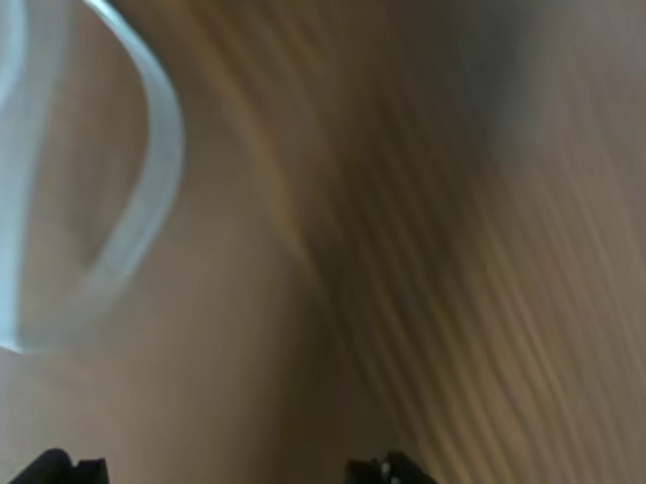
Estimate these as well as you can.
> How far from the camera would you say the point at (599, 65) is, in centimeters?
I'd estimate 29.9 centimeters.
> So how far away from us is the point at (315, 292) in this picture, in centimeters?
26.1 centimeters.
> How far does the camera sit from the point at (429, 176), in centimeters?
It's about 27.3 centimeters away.
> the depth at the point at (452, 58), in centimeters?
26.7 centimeters from the camera.
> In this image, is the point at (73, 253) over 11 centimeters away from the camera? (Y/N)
Y
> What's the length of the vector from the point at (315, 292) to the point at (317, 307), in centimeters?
About 0.6 centimeters apart.
